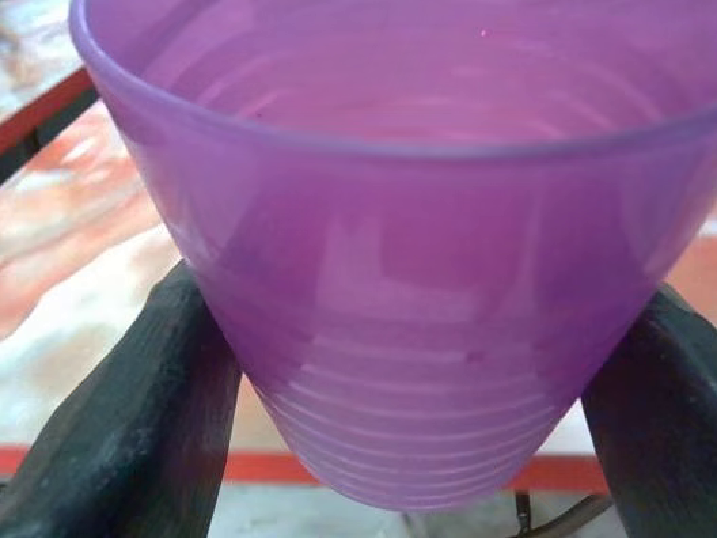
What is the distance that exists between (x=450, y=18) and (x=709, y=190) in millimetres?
50

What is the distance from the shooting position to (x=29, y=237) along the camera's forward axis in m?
0.269

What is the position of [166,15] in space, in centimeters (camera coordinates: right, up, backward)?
(-2.4, 3.1, -6.7)

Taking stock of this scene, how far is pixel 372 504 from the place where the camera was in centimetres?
10.1

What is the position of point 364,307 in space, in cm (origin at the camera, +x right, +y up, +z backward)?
(0.1, -0.4, -5.3)

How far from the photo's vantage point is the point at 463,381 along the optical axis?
0.199 ft

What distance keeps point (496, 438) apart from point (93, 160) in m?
0.319

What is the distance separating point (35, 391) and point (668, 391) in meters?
0.194

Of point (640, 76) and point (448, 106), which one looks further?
point (448, 106)

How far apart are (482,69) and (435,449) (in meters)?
0.059

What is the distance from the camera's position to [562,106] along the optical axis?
8.1 cm

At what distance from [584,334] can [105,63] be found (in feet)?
0.187

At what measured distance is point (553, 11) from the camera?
76 mm

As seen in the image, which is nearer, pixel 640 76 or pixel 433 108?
pixel 640 76

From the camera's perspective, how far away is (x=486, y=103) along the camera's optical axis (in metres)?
0.089

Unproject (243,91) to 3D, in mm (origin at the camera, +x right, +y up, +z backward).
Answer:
(-17, 26, -80)

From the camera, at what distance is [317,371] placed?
0.064m

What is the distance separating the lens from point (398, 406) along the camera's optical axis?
6.6cm

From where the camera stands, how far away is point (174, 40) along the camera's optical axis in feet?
0.225

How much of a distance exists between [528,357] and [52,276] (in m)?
0.235
